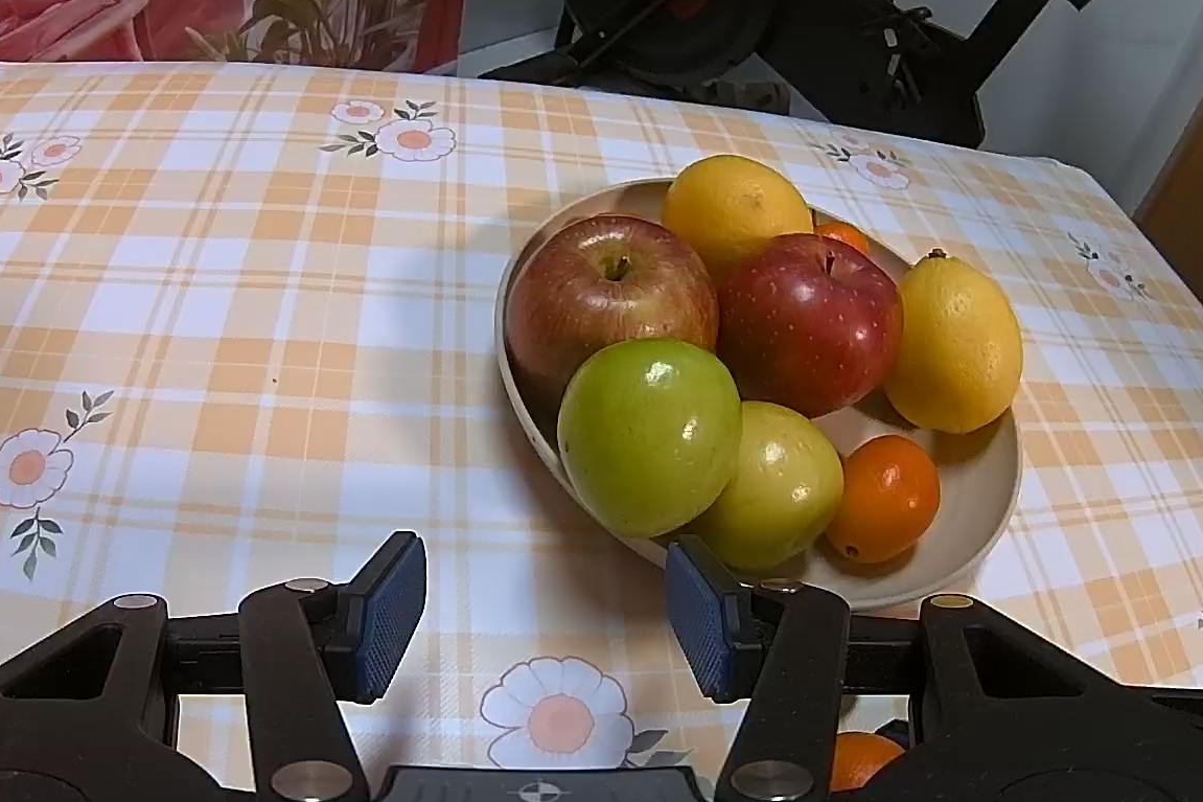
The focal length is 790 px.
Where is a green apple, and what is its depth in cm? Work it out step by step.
Location: (647, 415)
Opposite edges: (648, 339), (648, 535)
Apparent size = 535 − 339 = 196 px
Physical size ≈ 4.7 cm
Depth = focal length × physical size / apparent size = 790 × 4.7 / 196 = 18.9 cm
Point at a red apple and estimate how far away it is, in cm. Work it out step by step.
Location: (611, 278)
Opposite edges: (506, 338), (702, 263)
Apparent size = √((702 − 506)² + (338 − 263)²) = 210 px
Physical size ≈ 6.2 cm
Depth = focal length × physical size / apparent size = 790 × 6.2 / 210 = 23.3 cm
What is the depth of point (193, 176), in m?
0.32
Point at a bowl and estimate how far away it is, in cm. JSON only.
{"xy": [984, 462], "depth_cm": 25.2}
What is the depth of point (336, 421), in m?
0.24
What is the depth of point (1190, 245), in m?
0.63
